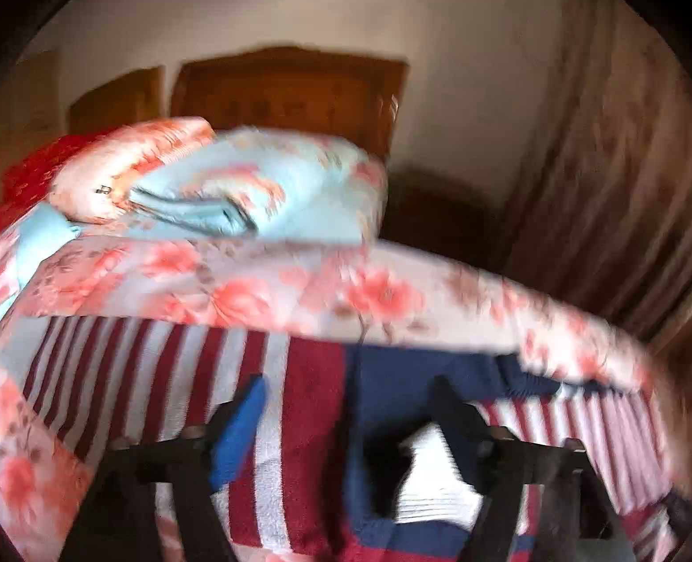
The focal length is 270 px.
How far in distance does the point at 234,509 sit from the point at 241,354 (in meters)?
0.104

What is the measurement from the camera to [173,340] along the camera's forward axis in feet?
0.556

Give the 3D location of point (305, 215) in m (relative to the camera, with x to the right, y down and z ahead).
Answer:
(-0.116, -0.191, 0.766)

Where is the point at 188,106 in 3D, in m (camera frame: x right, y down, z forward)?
(-1.042, -1.195, 1.322)

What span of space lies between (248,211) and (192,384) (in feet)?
1.581

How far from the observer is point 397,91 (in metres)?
1.143

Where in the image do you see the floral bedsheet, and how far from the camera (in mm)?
[305, 297], 237 mm

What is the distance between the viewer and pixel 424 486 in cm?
11.5

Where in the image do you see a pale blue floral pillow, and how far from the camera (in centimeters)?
(243, 191), 56.7 centimeters

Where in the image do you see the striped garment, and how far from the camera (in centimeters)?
(305,394), 16.1 centimeters

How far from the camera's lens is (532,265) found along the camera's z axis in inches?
38.89

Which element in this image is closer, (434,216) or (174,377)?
(174,377)

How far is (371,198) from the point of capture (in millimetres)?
992

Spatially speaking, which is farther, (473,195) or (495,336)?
(473,195)

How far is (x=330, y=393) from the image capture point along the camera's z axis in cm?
16.5

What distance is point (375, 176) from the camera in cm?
117.0

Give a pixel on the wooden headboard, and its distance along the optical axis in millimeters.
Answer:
(283, 93), 1232 millimeters

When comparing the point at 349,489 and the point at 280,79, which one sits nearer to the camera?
the point at 349,489

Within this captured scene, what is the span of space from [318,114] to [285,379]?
58.12 inches

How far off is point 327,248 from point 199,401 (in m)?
0.208

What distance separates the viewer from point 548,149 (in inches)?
36.39
